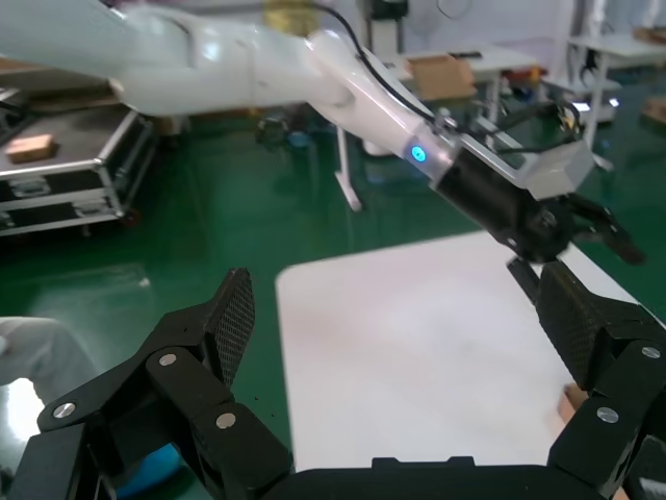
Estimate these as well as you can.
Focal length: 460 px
Is pixel (227, 133) nearer to the camera than pixel (78, 204), or the other way round?
A) pixel (78, 204)
B) pixel (227, 133)
A)
depth from camera for pixel (123, 160)
A) 1.81 m
B) 4.04 m
C) 6.04 m
D) 2.71 m
D)
Say which is nearer to the lens: pixel (386, 32) or pixel (102, 293).
A) pixel (386, 32)
B) pixel (102, 293)
B)
Quick one: depth of pixel (651, 302)?
A) 0.90 m
B) 1.77 m
B)
depth from camera for pixel (482, 423)
A) 0.12 m
B) 0.34 m
C) 0.57 m
D) 0.21 m
C)
How far is pixel (482, 423) from pixel (78, 204)?
A) 4.89 m
B) 1.27 m
C) 2.49 m
D) 0.65 m
C)
